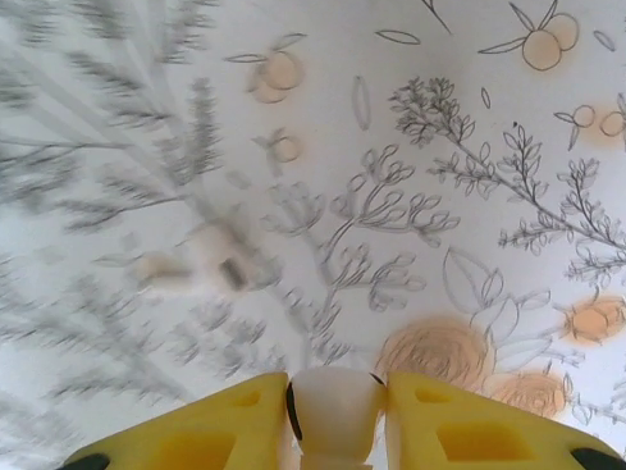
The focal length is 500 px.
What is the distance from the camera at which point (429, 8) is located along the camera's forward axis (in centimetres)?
11.7

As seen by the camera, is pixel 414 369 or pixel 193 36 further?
pixel 414 369

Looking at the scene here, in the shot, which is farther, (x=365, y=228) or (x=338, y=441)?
(x=365, y=228)

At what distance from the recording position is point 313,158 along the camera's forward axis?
134mm

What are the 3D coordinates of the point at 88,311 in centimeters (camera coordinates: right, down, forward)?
(-6.8, 2.3, 15.6)

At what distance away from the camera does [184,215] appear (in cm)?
14.1

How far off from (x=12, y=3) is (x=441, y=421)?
12.7 cm

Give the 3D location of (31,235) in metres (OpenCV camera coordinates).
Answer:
(-0.079, 0.000, 0.143)

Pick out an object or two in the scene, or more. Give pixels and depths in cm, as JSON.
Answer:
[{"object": "blurred white earbud", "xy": [219, 261], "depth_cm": 14.9}]

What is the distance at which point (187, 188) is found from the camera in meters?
0.14

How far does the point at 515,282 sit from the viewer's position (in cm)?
15.5

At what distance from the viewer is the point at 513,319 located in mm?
162

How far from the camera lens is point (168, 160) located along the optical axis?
0.13 meters

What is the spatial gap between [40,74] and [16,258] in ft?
0.18

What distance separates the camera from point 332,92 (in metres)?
0.13

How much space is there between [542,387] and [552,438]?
124mm

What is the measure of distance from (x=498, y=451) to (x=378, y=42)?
0.09m

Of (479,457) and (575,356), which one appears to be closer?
(479,457)
